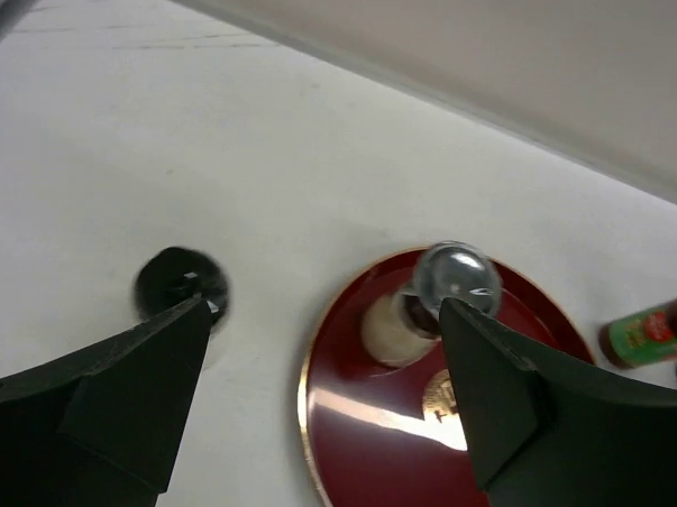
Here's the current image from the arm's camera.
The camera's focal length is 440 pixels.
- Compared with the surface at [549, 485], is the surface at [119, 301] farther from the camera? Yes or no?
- Yes
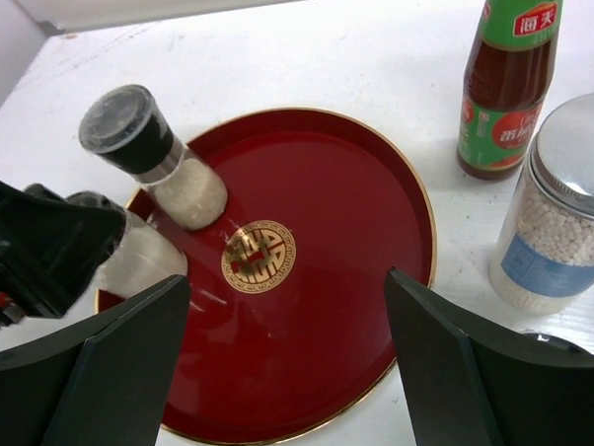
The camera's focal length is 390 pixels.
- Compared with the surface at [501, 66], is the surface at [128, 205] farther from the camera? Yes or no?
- Yes
